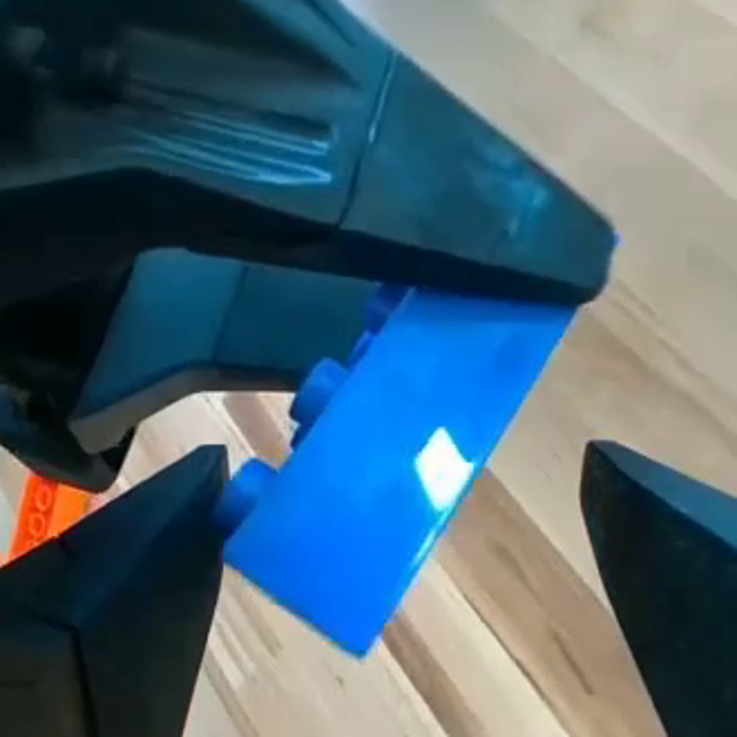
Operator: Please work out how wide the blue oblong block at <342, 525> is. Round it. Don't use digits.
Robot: Two centimetres.
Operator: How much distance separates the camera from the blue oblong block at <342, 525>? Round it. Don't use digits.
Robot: Eight centimetres.
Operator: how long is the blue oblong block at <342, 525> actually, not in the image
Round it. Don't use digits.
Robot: Four centimetres.
